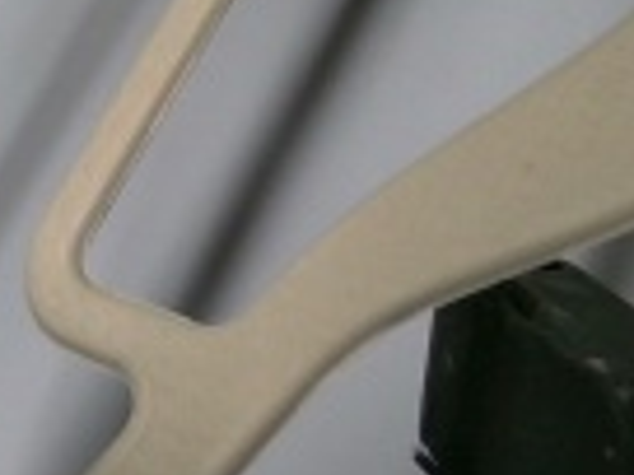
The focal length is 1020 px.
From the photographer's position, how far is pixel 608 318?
9.3 centimetres

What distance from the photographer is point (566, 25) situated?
178 millimetres

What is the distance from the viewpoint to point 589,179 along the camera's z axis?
79 mm

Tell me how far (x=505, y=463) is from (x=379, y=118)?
9.4 cm

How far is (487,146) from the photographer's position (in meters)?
0.083

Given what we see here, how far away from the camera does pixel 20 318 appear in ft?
0.600

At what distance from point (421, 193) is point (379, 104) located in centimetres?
10.0

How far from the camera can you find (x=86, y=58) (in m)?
0.208

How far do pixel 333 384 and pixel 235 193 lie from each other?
0.135ft

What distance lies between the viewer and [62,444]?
6.64 inches

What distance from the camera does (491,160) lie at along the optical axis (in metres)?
0.083

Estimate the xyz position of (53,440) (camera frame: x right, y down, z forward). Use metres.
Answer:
(-0.046, 0.035, 0.169)

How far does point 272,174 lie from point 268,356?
10.3 cm

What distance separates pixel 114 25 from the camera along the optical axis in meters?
0.210

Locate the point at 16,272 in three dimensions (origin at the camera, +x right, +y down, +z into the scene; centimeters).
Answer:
(-5.8, 0.6, 18.8)

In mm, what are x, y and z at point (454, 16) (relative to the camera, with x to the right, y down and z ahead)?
(22, -38, 185)

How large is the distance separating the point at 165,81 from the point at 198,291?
7.1 cm
